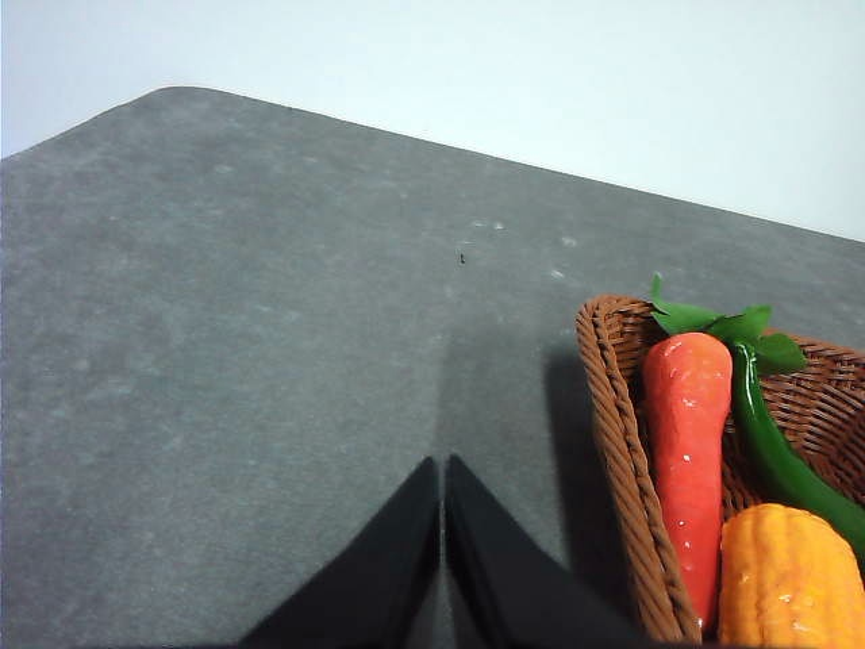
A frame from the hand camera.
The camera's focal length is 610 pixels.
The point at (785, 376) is 4.6cm above the work surface.
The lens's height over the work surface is 21.3cm.
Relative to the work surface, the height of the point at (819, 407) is 3.4cm.
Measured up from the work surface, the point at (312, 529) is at 0.0cm.
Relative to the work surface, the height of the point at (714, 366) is 6.9cm.
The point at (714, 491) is 4.4cm above the work surface.
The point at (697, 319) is 6.9cm above the work surface.
